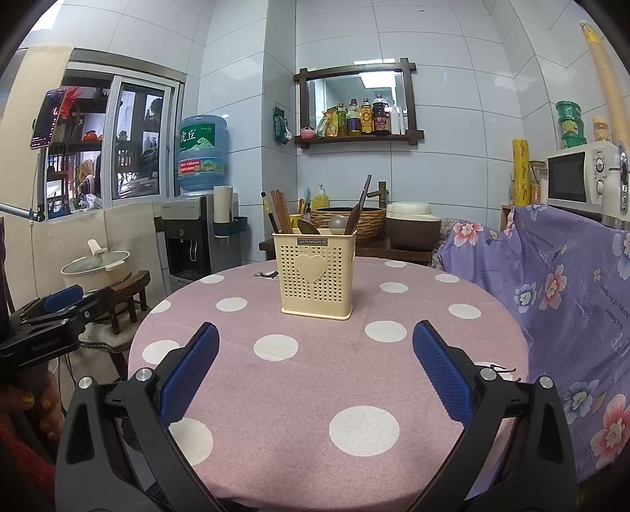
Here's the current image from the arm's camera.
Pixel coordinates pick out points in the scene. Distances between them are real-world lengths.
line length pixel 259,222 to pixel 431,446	118.1cm
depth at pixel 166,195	114.6cm
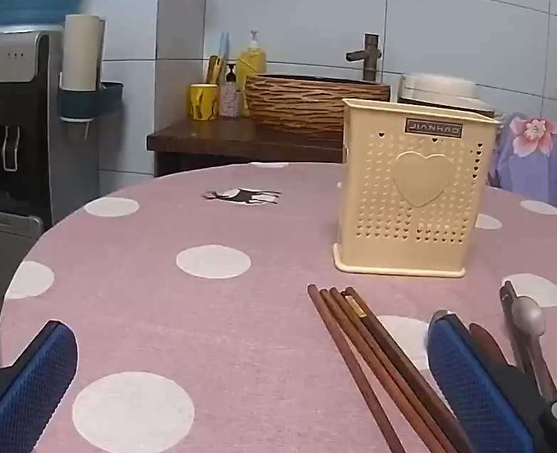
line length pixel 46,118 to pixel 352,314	79.8cm
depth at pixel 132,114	106.0cm
